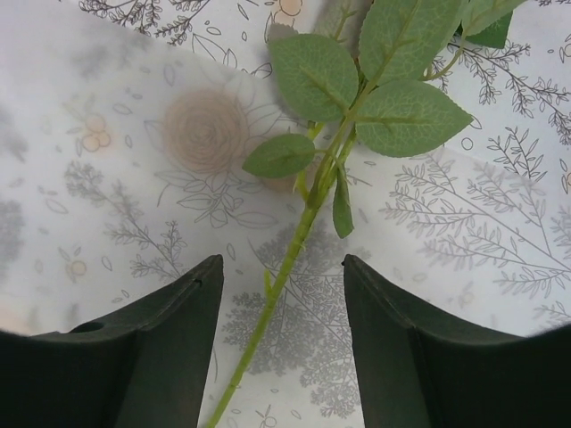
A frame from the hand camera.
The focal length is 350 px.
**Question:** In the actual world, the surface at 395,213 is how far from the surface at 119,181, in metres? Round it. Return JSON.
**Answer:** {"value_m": 0.14}

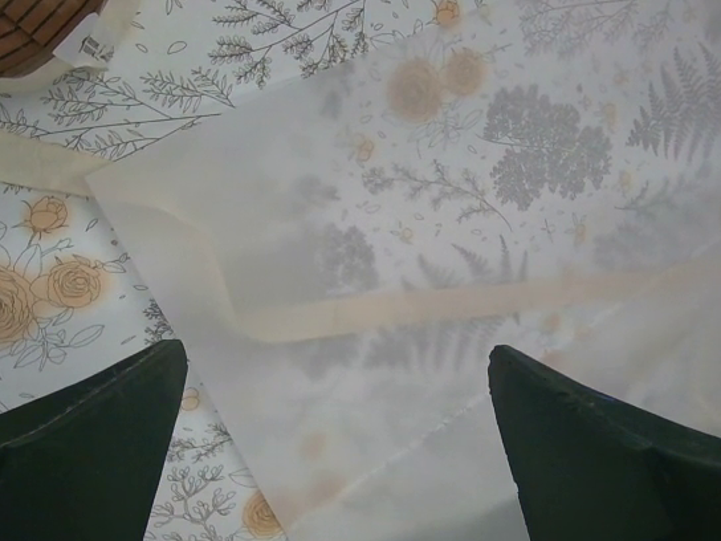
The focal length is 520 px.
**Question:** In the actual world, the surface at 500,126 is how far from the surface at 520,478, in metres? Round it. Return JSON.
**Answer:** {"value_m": 0.30}

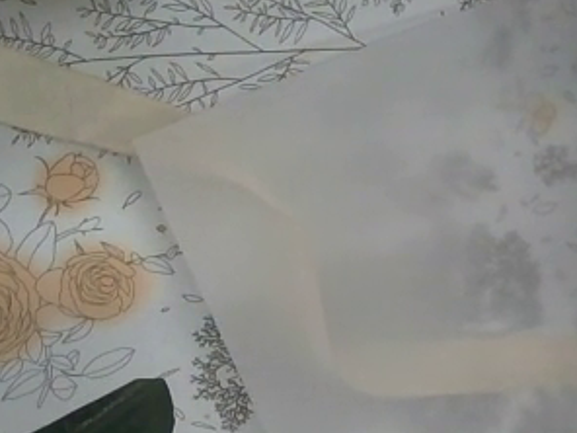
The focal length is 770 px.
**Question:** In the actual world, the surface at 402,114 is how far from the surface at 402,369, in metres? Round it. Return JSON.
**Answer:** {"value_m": 0.11}

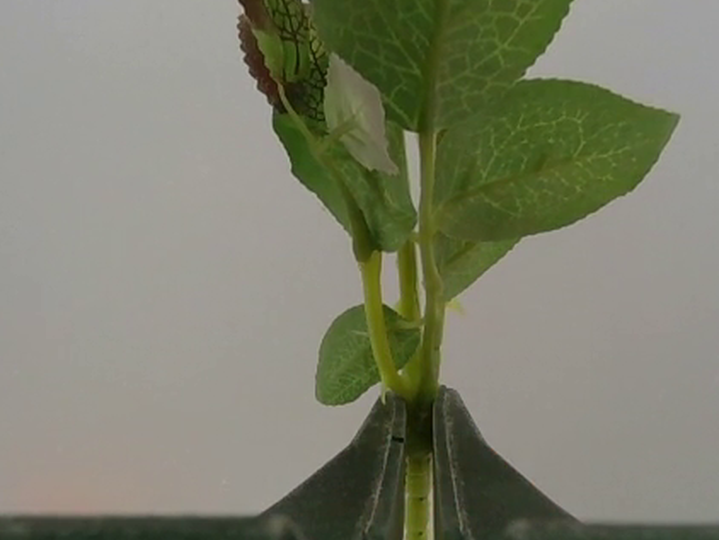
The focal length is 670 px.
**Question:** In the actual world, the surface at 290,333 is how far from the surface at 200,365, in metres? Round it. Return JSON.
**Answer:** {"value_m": 0.09}

